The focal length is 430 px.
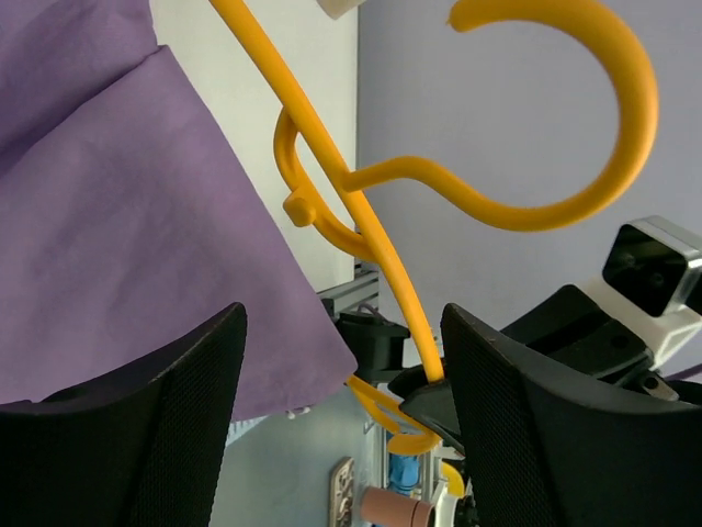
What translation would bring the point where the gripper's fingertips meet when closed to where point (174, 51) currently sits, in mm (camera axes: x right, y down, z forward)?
(-150, -204, 220)

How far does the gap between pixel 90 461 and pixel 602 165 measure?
77.6 centimetres

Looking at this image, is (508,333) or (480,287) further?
(480,287)

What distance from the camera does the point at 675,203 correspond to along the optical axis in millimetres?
645

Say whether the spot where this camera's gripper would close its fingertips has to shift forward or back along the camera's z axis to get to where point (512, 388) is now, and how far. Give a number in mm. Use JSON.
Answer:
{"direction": "back", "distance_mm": 60}

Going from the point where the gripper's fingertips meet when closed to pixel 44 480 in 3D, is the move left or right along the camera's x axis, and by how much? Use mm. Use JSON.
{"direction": "left", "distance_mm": 37}

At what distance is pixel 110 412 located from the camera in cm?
6.7

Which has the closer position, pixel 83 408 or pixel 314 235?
pixel 83 408

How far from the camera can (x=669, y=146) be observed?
2.095 ft

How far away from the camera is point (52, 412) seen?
63 millimetres

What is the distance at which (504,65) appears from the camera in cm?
71.5

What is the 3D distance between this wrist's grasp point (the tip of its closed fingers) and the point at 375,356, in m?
0.352

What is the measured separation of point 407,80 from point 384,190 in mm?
202

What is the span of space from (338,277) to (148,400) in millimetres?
622

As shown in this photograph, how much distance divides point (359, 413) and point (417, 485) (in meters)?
0.307

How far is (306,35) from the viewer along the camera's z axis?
22.13 inches

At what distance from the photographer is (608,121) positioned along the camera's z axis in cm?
66.6

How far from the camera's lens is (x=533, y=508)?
0.268ft

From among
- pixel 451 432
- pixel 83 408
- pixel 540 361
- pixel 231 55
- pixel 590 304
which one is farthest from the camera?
pixel 231 55

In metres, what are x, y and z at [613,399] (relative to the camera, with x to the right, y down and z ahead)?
(0.044, 0.023, 0.072)

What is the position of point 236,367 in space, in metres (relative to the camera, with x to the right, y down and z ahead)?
(-0.037, 0.033, 0.139)

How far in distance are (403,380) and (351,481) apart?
661mm

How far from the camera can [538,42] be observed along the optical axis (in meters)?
0.691

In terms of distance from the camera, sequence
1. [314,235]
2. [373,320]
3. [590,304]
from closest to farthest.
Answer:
1. [590,304]
2. [373,320]
3. [314,235]

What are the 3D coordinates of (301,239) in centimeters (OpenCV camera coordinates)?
(-6.9, -3.5, 58.6)

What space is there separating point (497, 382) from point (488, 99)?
732 millimetres

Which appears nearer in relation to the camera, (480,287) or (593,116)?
(593,116)
